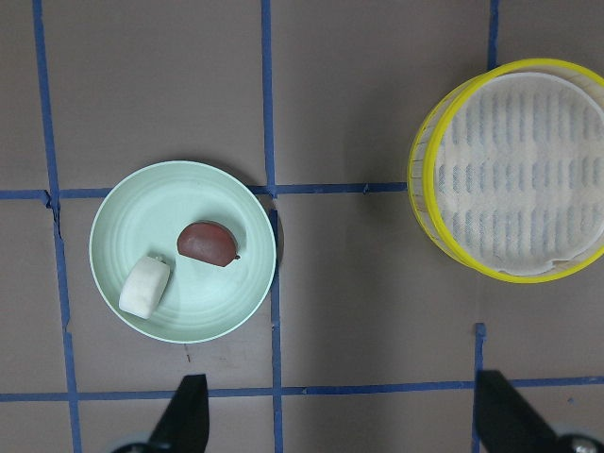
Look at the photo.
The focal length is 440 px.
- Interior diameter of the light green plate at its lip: 190 mm
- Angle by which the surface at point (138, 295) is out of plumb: 82°
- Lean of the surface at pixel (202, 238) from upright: 80°
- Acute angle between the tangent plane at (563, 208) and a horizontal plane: 1°
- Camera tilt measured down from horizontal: 83°
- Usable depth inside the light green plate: 23 mm
